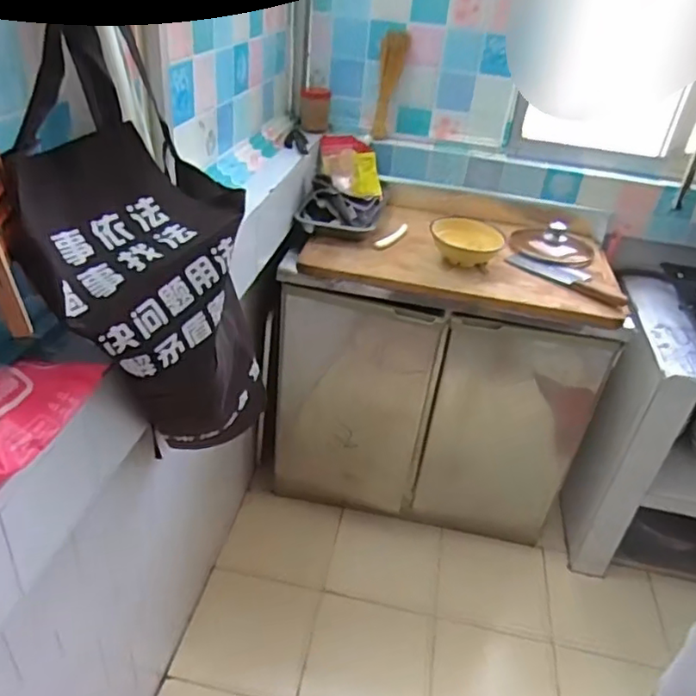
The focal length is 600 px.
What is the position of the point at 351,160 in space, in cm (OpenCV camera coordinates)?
(1.0, -50.0, 159.4)

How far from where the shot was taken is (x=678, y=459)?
5.279 ft

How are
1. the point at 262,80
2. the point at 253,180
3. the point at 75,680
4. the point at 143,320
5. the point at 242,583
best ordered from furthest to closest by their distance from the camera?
the point at 242,583, the point at 262,80, the point at 253,180, the point at 75,680, the point at 143,320

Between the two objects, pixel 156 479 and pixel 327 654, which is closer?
pixel 156 479

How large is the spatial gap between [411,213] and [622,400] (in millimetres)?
732

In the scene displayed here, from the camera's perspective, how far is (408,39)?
1.58 metres

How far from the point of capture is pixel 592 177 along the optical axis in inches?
64.00

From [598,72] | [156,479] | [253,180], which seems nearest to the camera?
[156,479]

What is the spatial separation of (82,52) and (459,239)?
3.056 feet

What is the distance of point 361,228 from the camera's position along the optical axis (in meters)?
1.45

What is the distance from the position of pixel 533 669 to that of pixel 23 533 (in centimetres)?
131.3

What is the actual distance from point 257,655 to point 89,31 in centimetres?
133.8

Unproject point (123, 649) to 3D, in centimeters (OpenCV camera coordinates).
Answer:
(-40.8, 54.8, 108.4)

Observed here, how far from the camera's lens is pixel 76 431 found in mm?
620

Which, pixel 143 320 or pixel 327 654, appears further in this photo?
pixel 327 654

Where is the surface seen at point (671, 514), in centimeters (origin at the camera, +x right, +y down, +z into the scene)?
(82.6, 42.6, 152.5)

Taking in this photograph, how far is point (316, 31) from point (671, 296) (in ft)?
3.90

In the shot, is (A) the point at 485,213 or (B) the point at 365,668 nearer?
(B) the point at 365,668

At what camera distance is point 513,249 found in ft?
4.97

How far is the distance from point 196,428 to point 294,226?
0.69 metres

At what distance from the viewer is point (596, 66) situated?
1.76 meters

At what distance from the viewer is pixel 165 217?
0.69 m

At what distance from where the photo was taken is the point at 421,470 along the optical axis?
1646mm
